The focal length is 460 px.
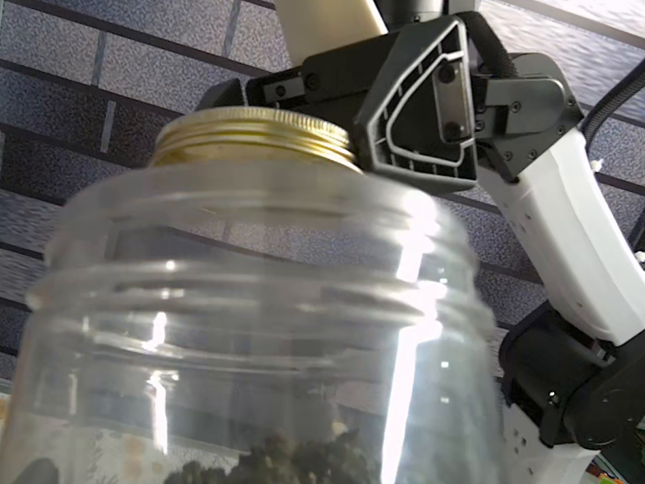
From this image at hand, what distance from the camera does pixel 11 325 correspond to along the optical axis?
2.291ft

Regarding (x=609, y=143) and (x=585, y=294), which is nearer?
(x=585, y=294)

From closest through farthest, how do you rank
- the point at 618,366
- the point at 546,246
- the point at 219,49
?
the point at 546,246 < the point at 618,366 < the point at 219,49

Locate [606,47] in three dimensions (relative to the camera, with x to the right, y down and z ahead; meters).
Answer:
(0.378, -0.253, 0.700)

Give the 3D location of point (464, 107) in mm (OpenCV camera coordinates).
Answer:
(53, -49, 189)

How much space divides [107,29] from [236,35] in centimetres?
17.9

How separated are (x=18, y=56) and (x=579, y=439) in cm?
74.3

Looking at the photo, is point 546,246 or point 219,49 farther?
point 219,49

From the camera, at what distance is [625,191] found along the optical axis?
0.784 meters

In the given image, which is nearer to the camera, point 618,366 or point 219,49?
point 618,366

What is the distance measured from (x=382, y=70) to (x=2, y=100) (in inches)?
25.50

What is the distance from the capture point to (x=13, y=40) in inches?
22.11

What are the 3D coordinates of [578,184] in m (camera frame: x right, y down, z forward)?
(0.156, -0.035, 0.324)

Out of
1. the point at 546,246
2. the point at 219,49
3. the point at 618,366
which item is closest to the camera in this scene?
the point at 546,246

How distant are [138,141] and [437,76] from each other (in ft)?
1.806

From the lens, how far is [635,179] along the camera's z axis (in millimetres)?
779

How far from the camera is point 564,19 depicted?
67.8cm

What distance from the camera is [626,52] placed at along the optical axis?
707mm

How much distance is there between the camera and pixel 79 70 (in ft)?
1.927

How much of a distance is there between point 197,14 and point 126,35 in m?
0.104

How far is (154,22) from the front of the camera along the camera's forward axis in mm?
584

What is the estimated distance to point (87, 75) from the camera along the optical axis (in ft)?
1.941

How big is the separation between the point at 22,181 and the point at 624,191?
2.976 feet
